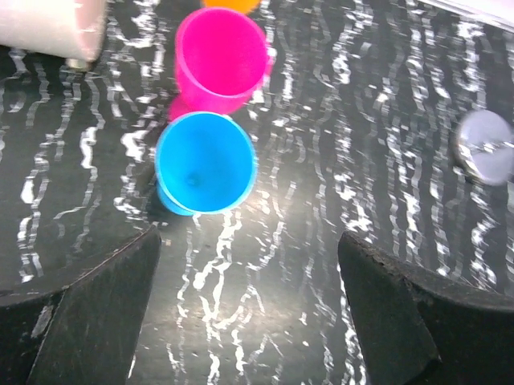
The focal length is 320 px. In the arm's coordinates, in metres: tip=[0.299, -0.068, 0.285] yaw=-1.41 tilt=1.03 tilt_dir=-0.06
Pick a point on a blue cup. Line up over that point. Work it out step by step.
Blue cup: at (204, 161)
Where the gripper would land: (179, 233)
Error right in the picture ≈ 0.013 m
Error up in the picture ≈ 0.076 m
Picture right, in the arm's axes = (cos(yaw), sin(yaw)) = (cos(-1.41), sin(-1.41)) = (0.160, -0.987)
Picture up, in the arm's axes = (-sin(yaw), cos(yaw)) = (0.987, 0.160)
Move = error right × picture right + error up × picture up = 0.013 × (0.160, -0.987) + 0.076 × (0.987, 0.160) = (0.077, -0.001) m
New position = tip + move = (0.299, -0.068) + (0.077, -0.001) = (0.376, -0.069) m
Distance to move = √(0.077² + (-0.001)²) = 0.077 m
Lined up before moving (within 0.02 m)? 0.077 ≥ 0.02, so no
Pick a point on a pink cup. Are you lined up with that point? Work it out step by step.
Pink cup: at (221, 57)
Where the gripper would land: (179, 233)
Error right in the picture ≈ 0.024 m
Error up in the picture ≈ 0.183 m
Picture right, in the arm's axes = (cos(yaw), sin(yaw)) = (cos(-1.41), sin(-1.41)) = (0.160, -0.987)
Picture up, in the arm's axes = (-sin(yaw), cos(yaw)) = (0.987, 0.160)
Move = error right × picture right + error up × picture up = 0.024 × (0.160, -0.987) + 0.183 × (0.987, 0.160) = (0.184, 0.006) m
New position = tip + move = (0.299, -0.068) + (0.184, 0.006) = (0.483, -0.062) m
Distance to move = √(0.184² + 0.006²) = 0.184 m
Lined up (within 0.02 m)? 0.184 ≥ 0.02, so no
